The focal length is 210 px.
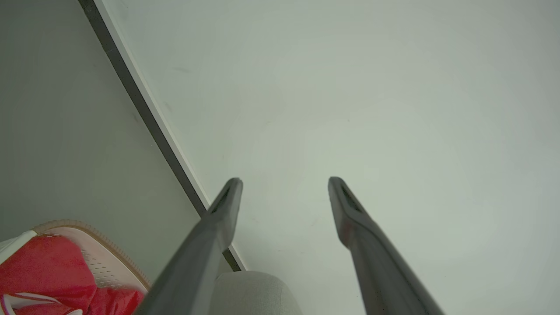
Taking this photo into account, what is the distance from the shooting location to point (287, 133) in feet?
2.162

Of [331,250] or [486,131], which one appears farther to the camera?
[331,250]

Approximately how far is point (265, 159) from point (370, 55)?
0.418m

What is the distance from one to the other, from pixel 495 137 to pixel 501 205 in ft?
0.956

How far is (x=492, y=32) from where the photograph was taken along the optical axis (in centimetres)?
48.2

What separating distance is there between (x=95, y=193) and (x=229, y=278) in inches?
17.39

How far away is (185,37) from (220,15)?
11.1 centimetres

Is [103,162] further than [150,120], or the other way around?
[150,120]

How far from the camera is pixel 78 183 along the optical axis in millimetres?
457

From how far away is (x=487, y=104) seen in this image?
563 mm

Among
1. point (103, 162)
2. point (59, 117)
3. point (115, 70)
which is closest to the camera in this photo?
point (59, 117)

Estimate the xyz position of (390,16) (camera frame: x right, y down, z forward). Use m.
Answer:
(0.263, -0.358, 0.495)

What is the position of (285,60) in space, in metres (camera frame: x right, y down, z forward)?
(0.014, -0.281, 0.561)

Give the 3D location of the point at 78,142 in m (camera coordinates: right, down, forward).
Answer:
(-0.462, -0.055, 0.472)

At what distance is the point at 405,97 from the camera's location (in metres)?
0.581

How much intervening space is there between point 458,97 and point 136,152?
36.58 inches

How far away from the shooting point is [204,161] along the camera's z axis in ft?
2.404

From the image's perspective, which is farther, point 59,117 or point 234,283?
point 234,283

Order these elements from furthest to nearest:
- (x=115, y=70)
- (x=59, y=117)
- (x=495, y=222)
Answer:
(x=495, y=222) → (x=115, y=70) → (x=59, y=117)

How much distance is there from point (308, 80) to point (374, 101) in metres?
0.196

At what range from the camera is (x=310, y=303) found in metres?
1.106

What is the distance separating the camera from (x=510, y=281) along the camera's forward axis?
910mm

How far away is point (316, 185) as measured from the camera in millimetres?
745
